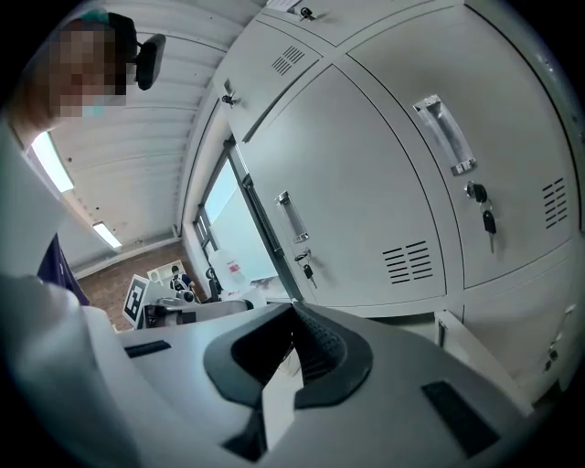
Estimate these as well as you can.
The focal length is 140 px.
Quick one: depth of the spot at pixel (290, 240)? 0.30 m
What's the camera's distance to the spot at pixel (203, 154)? 1.46 m
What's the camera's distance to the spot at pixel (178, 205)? 2.40 m
